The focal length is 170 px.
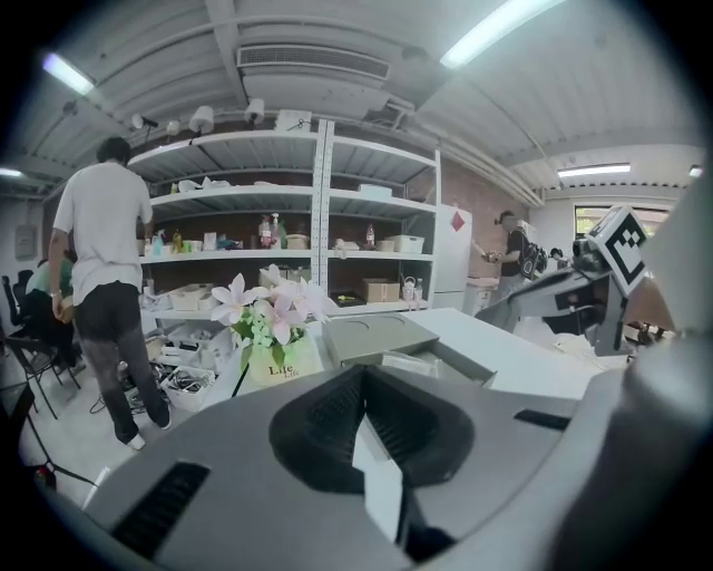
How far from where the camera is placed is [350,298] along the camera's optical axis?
4.670 feet

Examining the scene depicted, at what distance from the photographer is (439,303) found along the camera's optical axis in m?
1.574

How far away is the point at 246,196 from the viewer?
0.972m

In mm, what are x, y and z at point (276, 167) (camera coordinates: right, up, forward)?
(-803, 1148, 1355)

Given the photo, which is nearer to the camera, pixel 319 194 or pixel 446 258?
pixel 319 194

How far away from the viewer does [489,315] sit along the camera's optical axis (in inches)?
35.95

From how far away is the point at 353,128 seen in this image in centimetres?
155.9

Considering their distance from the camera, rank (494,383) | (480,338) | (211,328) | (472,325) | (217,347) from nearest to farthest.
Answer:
(494,383)
(480,338)
(472,325)
(217,347)
(211,328)

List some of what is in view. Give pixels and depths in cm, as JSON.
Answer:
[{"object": "box", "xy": [446, 360], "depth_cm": 32.9}]

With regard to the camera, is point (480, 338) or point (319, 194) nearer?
point (480, 338)

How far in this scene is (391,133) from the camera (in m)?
1.585

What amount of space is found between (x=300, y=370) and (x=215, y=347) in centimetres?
118.0

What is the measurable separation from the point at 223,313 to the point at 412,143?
2.613 metres

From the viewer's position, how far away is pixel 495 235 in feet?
8.434

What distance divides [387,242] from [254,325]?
3.921 ft

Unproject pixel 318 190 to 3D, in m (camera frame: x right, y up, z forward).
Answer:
(-0.271, 0.629, 1.012)

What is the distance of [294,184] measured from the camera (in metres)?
1.497

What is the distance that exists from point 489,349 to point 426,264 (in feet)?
3.925
